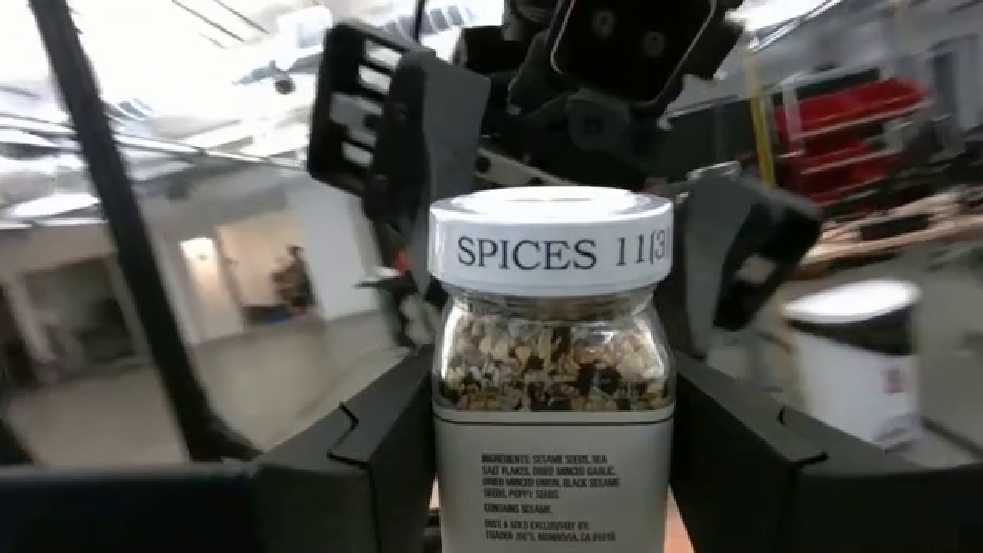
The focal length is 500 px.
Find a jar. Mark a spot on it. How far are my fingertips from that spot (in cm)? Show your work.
Where the fingertips would meet: at (542, 364), depth ≈ 10.9 cm
Jar: at (550, 255), depth ≈ 7.9 cm
Ahead = object depth − fingertip depth = 7.9 − 10.9 = -3.0 cm
Right of the fingertips ≈ -0.2 cm
Down from the fingertips ≈ -2.2 cm
Straight-line distance = √(ahead² + right² + down²) = √((-3.0)² + (-0.2)² + (-2.2)²) = 3.7 cm
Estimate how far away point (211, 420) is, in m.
0.655
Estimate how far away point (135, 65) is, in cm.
378.3
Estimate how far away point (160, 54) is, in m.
3.749
